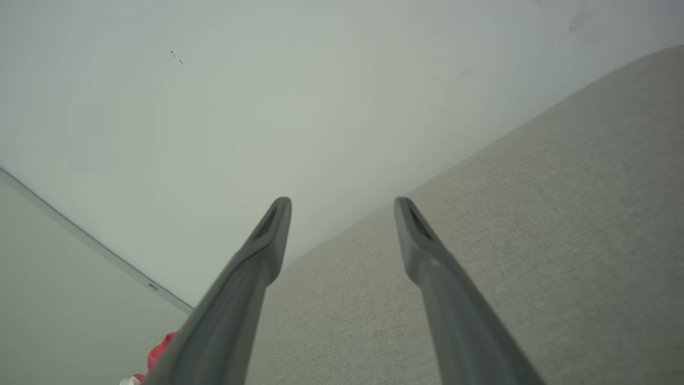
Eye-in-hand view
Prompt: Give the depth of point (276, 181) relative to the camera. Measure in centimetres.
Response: Around 71.4 centimetres

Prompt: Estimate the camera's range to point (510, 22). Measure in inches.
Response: Around 18.5 inches

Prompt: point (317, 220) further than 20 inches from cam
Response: Yes

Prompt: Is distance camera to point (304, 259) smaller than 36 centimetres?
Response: No

